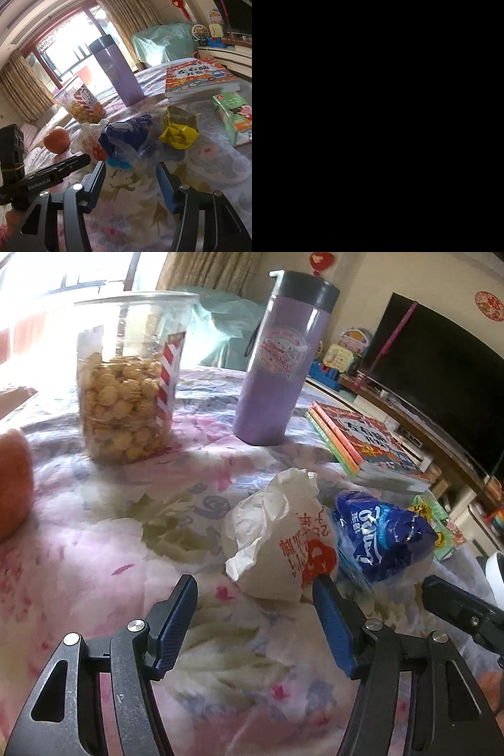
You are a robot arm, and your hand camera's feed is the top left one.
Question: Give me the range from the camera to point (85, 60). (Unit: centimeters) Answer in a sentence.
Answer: The distance between the lens and point (85, 60) is 271.5 centimeters.

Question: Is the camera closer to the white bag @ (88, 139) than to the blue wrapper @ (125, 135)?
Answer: No

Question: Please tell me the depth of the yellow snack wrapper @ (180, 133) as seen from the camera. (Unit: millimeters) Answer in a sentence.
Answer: Measured from the camera, the yellow snack wrapper @ (180, 133) is 119 millimeters away.

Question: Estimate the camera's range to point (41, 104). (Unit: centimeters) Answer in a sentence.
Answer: The distance between the lens and point (41, 104) is 180.5 centimeters.

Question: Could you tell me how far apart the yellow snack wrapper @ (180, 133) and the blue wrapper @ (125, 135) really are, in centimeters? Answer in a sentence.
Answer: The vector from the yellow snack wrapper @ (180, 133) to the blue wrapper @ (125, 135) has a length of 6.0 centimeters.

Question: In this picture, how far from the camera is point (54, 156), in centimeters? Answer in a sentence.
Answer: The camera sees point (54, 156) at a depth of 34.1 centimeters.

